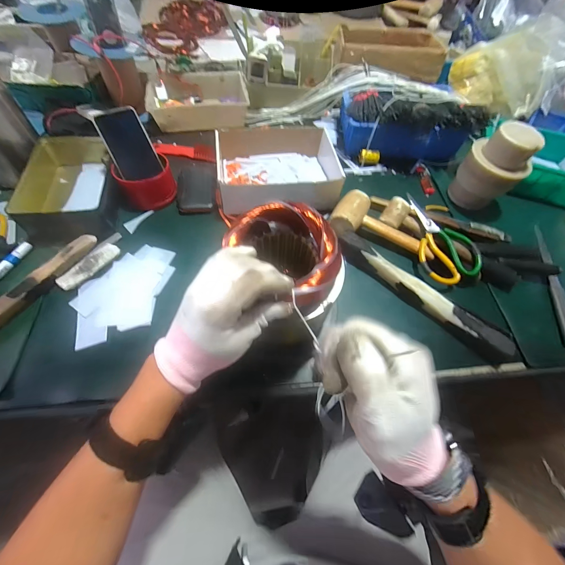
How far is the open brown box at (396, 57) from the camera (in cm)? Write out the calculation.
Edge pixels: (337, 37), (445, 60)
Actual size ≈ 30.7 cm
Size in pixels = sqrt((445 - 337)^2 + (60 - 37)^2) = 110 px
Focal length ≈ 270 px
Distance from the camera = focal length * actual size / size in pixels = 270 * 30.7 / 110 = 75.4 cm
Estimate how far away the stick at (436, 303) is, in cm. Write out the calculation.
Edge pixels: (338, 240), (519, 359)
Actual size ≈ 36.7 cm
Size in pixels = sqrt((519 - 338)^2 + (359 - 240)^2) = 217 px
Distance from the camera = focal length * actual size / size in pixels = 270 * 36.7 / 217 = 45.7 cm
